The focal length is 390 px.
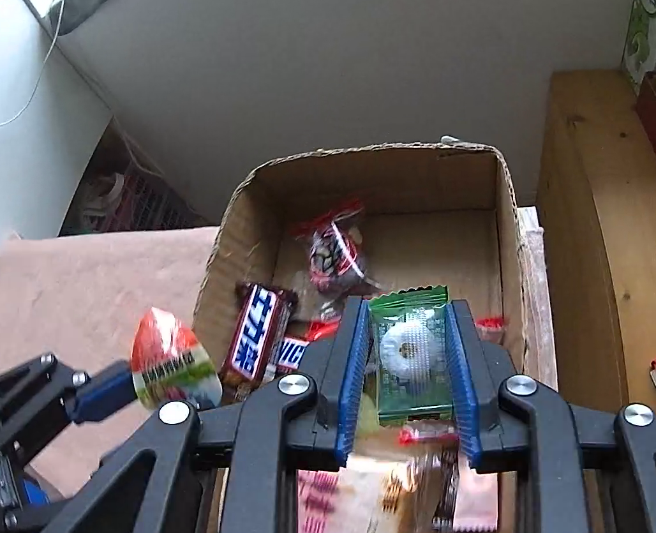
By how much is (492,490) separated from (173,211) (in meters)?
1.095

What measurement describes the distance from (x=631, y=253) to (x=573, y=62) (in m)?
0.377

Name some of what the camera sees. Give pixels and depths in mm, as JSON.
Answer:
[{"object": "sliced bread", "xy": [349, 528], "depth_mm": 160}, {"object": "cardboard box", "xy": [511, 216], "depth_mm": 177}, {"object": "green wrapped sweet", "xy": [410, 355], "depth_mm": 115}]

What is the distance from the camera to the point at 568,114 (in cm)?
52.3

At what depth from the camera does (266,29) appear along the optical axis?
0.572 metres

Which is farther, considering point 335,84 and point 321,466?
point 335,84

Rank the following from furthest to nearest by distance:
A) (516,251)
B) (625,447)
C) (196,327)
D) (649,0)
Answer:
(649,0) → (196,327) → (516,251) → (625,447)

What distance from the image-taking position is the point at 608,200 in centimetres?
44.4

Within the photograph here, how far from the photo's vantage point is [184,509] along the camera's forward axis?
6.0 centimetres

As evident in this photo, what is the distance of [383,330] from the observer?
12.2cm

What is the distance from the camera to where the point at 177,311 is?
0.312 m

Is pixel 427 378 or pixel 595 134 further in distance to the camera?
pixel 595 134

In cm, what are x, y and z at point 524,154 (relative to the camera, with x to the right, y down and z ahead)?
(43.7, -24.7, 77.8)

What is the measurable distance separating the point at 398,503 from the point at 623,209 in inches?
19.65

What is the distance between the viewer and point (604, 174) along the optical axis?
1.505ft

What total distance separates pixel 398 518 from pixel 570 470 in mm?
134

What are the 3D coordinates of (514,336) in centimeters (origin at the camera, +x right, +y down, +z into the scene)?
(8.6, 3.5, 16.9)

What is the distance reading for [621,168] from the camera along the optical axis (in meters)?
0.450
